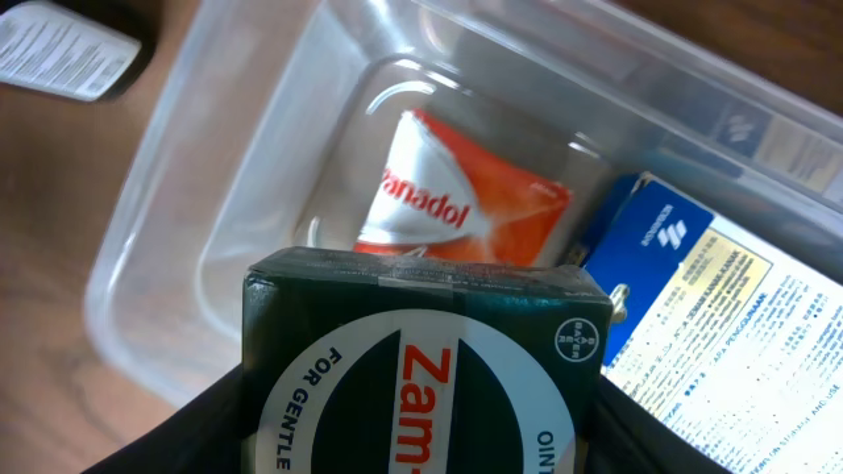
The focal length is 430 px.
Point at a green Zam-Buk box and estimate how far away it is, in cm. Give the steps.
Pixel: (423, 360)
Edges: (243, 360), (599, 360)
Span in the image = 599 - 243 = 356 px
Physical span ≈ 6.1 cm
Distance = focal length × physical span / span in the image = 430 × 6.1 / 356 = 7.4 cm
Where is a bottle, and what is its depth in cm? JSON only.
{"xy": [77, 45], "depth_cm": 16.7}
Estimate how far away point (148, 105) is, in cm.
20.2
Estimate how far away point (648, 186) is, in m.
0.16
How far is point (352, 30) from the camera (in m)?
0.16
